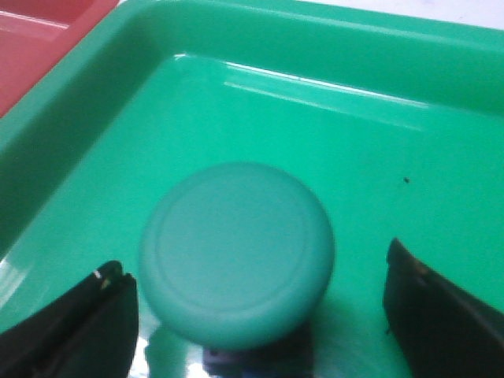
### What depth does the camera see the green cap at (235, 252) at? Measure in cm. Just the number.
7.2

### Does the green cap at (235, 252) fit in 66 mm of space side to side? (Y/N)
Y.

